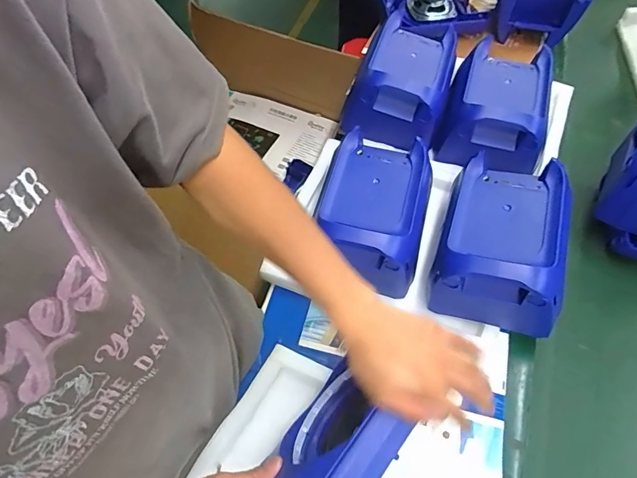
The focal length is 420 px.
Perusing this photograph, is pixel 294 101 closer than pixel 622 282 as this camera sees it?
No

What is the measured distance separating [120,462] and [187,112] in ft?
1.046

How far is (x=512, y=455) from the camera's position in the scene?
545 millimetres

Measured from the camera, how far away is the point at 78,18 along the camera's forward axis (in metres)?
0.217

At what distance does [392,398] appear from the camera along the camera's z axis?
38.0cm

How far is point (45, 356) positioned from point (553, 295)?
51.3 centimetres

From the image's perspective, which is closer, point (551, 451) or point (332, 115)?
point (551, 451)

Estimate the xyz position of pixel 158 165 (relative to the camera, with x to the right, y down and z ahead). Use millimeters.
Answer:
(-120, -55, 314)

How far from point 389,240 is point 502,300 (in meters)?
0.160

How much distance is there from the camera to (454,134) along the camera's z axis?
69.2cm

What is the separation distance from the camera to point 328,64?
1.061 m

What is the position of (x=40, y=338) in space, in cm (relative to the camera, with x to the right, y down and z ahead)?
(-17.6, 6.3, 26.6)

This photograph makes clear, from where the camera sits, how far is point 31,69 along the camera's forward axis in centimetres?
20.0

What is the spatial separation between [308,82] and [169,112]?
35.98 inches

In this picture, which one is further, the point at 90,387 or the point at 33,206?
the point at 90,387

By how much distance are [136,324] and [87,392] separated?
62mm

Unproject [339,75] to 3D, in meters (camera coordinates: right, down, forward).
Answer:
(0.053, -0.416, 1.072)

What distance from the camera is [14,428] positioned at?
0.278 m

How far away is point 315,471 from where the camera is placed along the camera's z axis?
39.8cm

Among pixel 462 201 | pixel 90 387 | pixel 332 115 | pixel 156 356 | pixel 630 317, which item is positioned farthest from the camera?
pixel 332 115

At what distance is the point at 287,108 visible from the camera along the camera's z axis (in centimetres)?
125.6

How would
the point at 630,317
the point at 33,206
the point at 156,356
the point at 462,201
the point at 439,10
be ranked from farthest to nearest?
the point at 439,10
the point at 630,317
the point at 462,201
the point at 156,356
the point at 33,206

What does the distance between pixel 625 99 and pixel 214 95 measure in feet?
2.928
